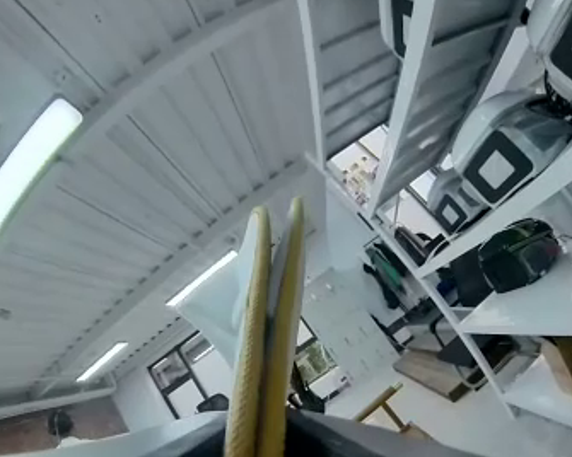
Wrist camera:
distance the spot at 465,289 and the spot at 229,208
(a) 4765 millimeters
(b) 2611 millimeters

b

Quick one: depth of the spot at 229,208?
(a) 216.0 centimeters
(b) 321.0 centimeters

b

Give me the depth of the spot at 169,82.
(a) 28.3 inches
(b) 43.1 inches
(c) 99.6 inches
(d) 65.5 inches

d

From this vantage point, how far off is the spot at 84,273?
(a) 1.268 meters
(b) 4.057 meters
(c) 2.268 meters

c

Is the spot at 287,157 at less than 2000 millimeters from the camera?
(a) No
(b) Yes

a

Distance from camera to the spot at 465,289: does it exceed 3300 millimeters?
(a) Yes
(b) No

b

